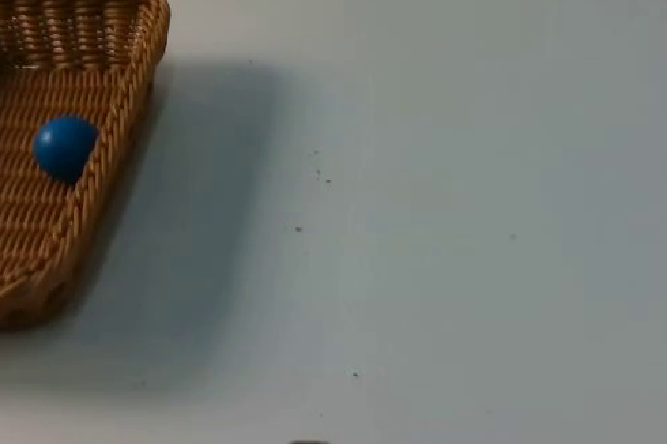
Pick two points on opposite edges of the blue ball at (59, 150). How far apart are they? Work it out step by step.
Physical size ≈ 4.1 cm
Edge pixels: (49, 175), (75, 116)
Size in pixels = √((75 − 49)² + (175 − 116)²) = 64 px
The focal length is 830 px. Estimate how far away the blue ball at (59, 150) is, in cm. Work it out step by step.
Distance from the camera = focal length × physical size / size in pixels = 830 × 4.1 / 64 = 53.2 cm
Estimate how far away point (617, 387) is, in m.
0.448
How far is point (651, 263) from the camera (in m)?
0.504
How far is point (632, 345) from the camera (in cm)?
46.5
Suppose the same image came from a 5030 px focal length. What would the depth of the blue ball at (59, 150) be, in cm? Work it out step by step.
Distance from the camera = focal length × physical size / size in pixels = 5030 × 4.1 / 64 = 322.2 cm
